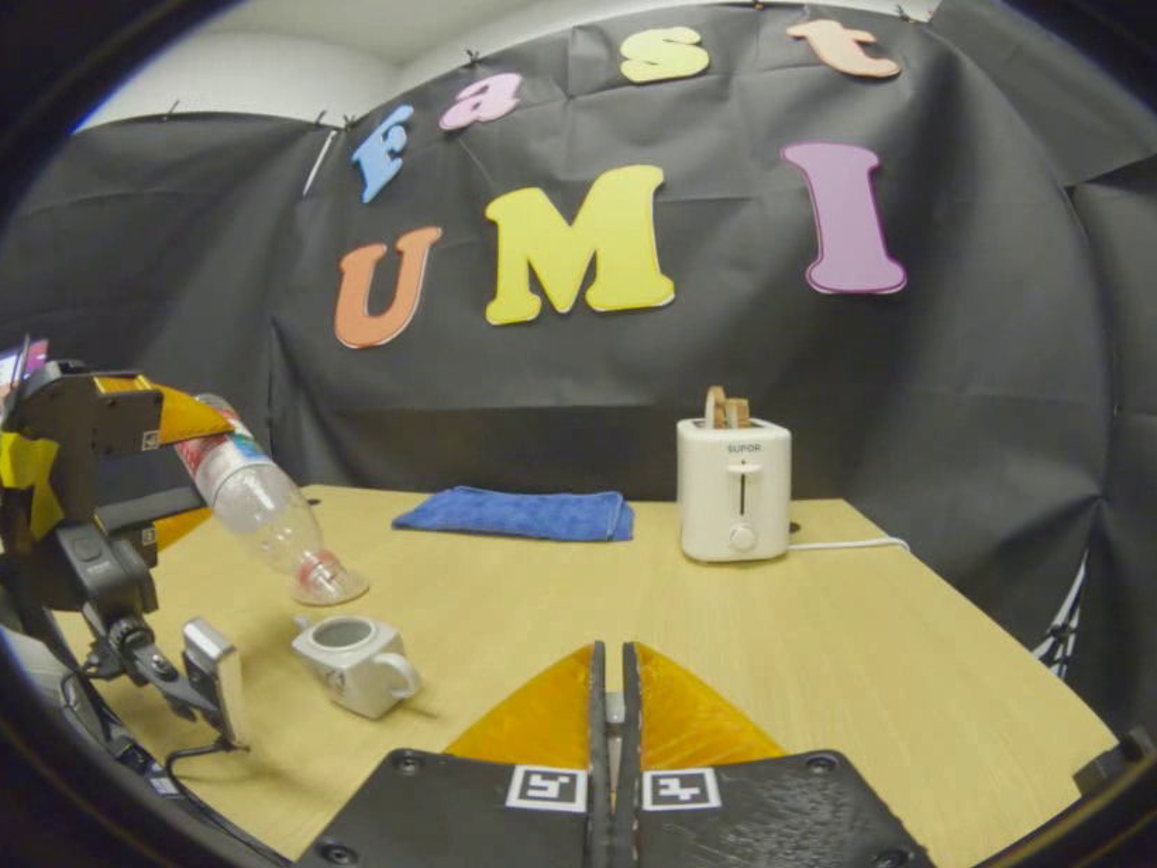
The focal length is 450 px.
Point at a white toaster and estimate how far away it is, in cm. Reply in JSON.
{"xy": [733, 458], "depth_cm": 46.0}
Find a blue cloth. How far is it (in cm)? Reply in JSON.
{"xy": [570, 519], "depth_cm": 62.9}
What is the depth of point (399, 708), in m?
0.221
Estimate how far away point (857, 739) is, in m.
0.179
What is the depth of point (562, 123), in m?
0.694
